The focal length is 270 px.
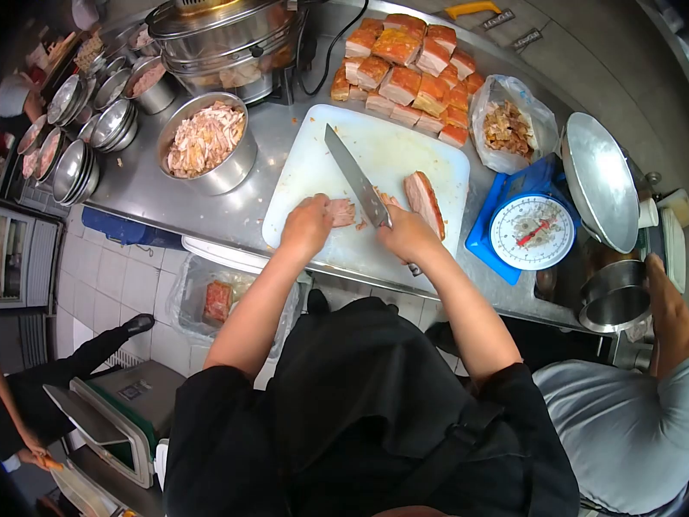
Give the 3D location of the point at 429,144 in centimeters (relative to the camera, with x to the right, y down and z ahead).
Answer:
(19.2, -26.1, 54.5)

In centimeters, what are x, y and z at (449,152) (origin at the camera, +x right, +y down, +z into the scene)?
(24.3, -24.8, 55.0)

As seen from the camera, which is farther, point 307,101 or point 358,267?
point 307,101

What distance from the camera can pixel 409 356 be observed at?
0.298 metres

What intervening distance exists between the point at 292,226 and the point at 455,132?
0.451 m

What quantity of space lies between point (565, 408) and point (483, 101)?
775mm

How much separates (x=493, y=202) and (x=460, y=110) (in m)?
0.252

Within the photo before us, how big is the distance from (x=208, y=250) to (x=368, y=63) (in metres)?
0.881

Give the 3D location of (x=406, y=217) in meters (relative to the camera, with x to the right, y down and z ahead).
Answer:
(0.094, -0.063, 0.393)

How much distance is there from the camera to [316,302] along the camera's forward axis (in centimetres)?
142.0

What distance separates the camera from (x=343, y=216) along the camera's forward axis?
500 mm

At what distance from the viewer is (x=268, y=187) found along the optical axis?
21.32 inches

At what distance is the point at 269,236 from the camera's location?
490 millimetres

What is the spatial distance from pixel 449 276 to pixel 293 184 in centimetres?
33.6

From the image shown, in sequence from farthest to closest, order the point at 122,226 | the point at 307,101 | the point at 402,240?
the point at 122,226 > the point at 307,101 > the point at 402,240

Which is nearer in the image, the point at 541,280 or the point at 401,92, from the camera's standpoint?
the point at 401,92

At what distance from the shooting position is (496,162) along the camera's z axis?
0.541m

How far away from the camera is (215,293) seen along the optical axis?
130.0cm

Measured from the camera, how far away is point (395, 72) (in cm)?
46.5

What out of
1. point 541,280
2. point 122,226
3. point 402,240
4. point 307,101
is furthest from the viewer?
point 541,280

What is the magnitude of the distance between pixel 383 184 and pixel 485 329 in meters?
0.345

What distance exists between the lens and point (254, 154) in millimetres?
513

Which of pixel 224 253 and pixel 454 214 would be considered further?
pixel 224 253
